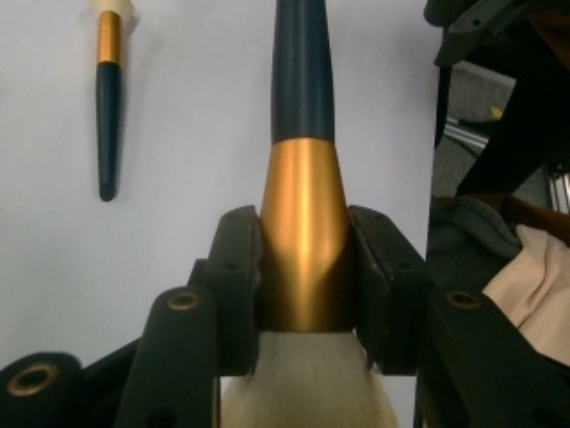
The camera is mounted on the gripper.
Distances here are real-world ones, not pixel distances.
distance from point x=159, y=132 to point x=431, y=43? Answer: ~28.9 cm
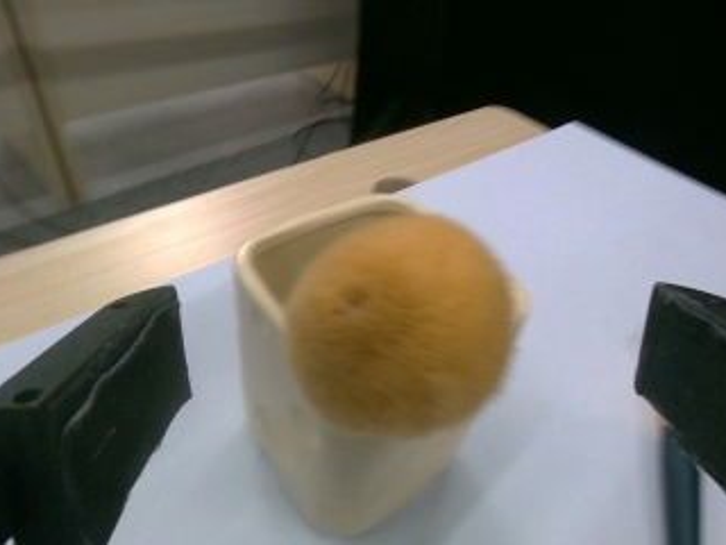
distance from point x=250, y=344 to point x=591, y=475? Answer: ~18.2 cm
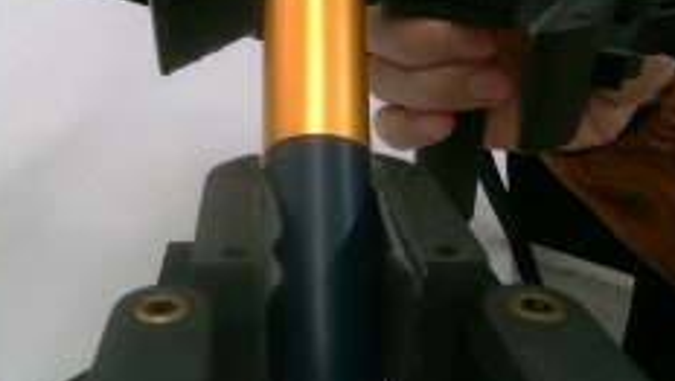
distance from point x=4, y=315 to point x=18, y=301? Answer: ~0.9 cm
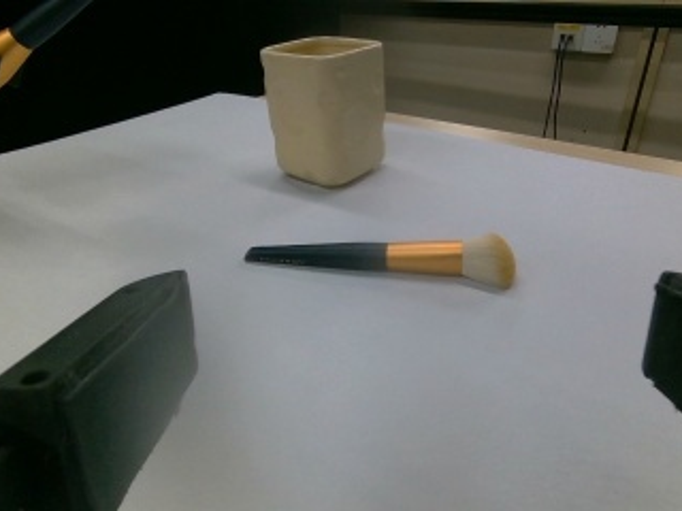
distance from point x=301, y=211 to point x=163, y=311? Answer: ~29.7 cm
